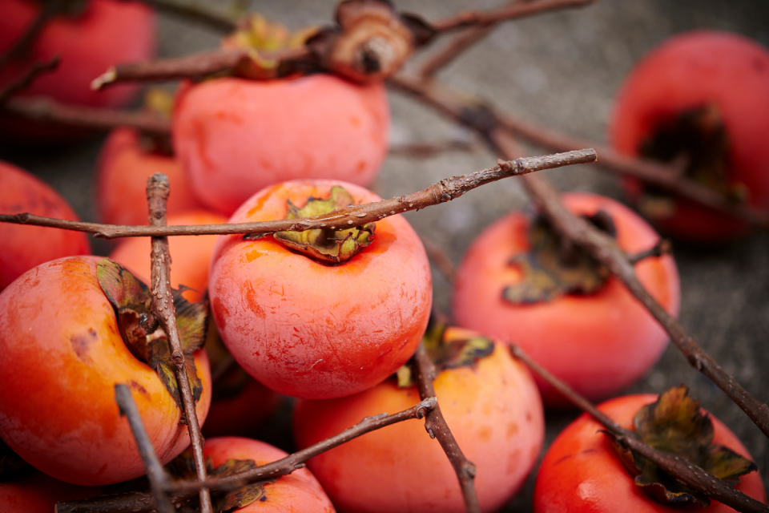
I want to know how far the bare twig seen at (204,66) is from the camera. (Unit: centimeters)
It's about 21.7 centimeters away.
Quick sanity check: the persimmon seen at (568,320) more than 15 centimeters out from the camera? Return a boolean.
True
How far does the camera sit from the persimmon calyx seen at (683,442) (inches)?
I'd estimate 7.6 inches.
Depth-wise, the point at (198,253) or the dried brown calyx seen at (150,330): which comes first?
Going with the dried brown calyx seen at (150,330).
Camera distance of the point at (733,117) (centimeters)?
I'd estimate 28.2 centimeters.
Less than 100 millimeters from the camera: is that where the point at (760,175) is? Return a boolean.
False
